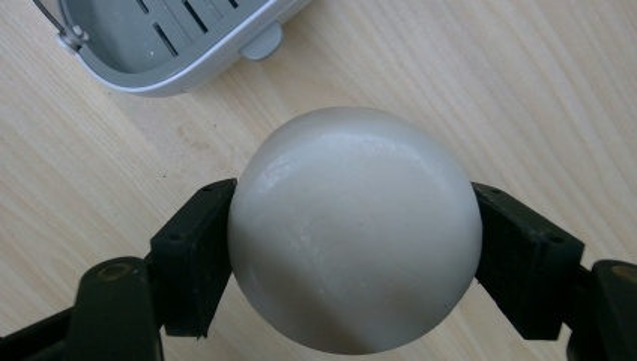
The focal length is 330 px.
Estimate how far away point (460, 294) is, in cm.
8.1
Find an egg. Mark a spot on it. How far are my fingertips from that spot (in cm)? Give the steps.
Where the fingertips would meet: pixel (343, 199), depth ≈ 11.2 cm
Egg: pixel (355, 223), depth ≈ 7.5 cm
Forward = object depth - fingertip depth = 7.5 - 11.2 = -3.7 cm
Right of the fingertips ≈ 0.0 cm
Down from the fingertips ≈ 0.3 cm
Total distance = sqrt(forward^2 + right^2 + down^2) = sqrt((-3.7)^2 + 0.0^2 + 0.3^2) = 3.7 cm
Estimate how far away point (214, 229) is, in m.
0.077
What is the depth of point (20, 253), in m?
0.197
